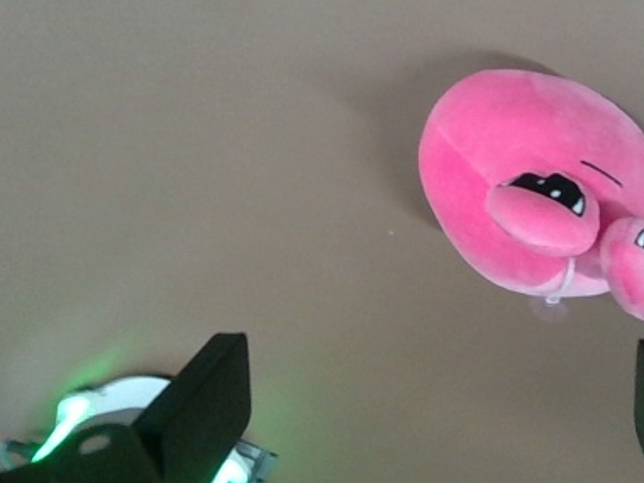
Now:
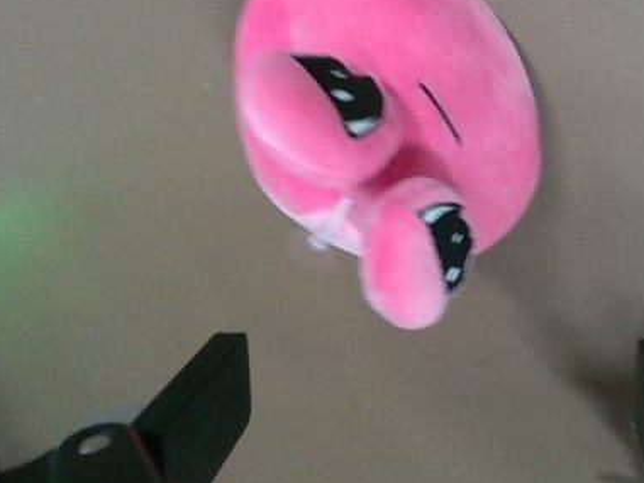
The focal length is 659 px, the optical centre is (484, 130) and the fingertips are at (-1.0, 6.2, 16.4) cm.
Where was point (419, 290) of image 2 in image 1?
out of view
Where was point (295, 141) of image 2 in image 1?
[554, 235]
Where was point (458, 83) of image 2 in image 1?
[601, 148]
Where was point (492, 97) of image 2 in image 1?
[623, 145]
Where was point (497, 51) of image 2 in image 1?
[607, 113]
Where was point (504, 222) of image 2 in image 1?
out of view
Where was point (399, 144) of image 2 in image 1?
[598, 206]
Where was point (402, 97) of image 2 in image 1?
[577, 175]
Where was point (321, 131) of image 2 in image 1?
[564, 221]
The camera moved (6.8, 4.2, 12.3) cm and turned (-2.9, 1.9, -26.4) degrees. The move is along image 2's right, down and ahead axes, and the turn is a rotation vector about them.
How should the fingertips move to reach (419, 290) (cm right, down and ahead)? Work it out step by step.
Same point in image 1: out of view, so can't triangulate
Estimated depth ≈ 25.8 cm
Right of the camera = (x − centre x) × depth / focal length = (419 − 484) × 25.8 / 659 = -2.5 cm
Down from the camera = (y − centre y) × depth / focal length = (290 − 130) × 25.8 / 659 = 6.3 cm
From the fingertips = (right, down, depth) − fingertips = (-2.5, 6.3, 25.8) − (-1.0, 6.2, 16.4) = (-1.5, 0.1, 9.4) cm
Between the fingers? no
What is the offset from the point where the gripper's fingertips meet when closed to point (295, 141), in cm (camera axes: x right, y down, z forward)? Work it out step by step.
Same point in image 1: (554, 235)
Lens distortion: small
With the camera's turn undone = (554, 235) rotated by (2.9, -1.9, 26.4) degrees = (486, 217)
Parallax in x = 486 − 295 = 191 px
Pixels from centre = 486 − 484 = 2 px
Depth = (focal length × move right − pixels from centre × move ahead) / parallax = (659 × 6.8 − 2 × 12.3) / 191 = (4481.2 − 24.6) / 191 = 4456.6 / 191 = 23.3 cm
Right of the camera = (x − centre x) × depth / focal length = (295 − 484) × 23.3 / 659 = -6.7 cm
Down from the camera = (y − centre y) × depth / focal length = (141 − 130) × 23.3 / 659 = 0.4 cm
From the fingertips = (right, down, depth) − fingertips = (-6.7, 0.4, 23.3) − (-1.0, 6.2, 16.4) = (-5.7, -5.8, 6.9) cm
Between the fingers? no
